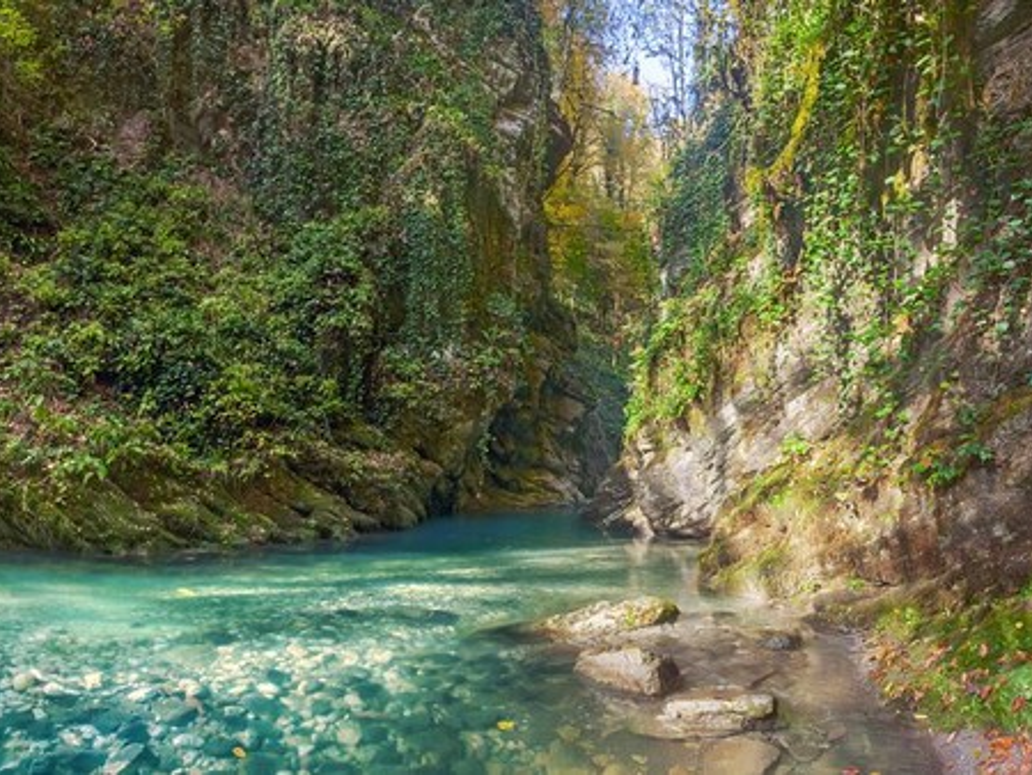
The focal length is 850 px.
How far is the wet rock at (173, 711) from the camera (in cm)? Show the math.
Opposite edges: (153, 713), (198, 710)
Physical size ≈ 30.1 cm
Apparent size = sqrt((198 - 153)^2 + (713 - 710)^2) = 45 px
Depth = focal length * physical size / apparent size = 850 * 30.1 / 45 = 568.6 cm
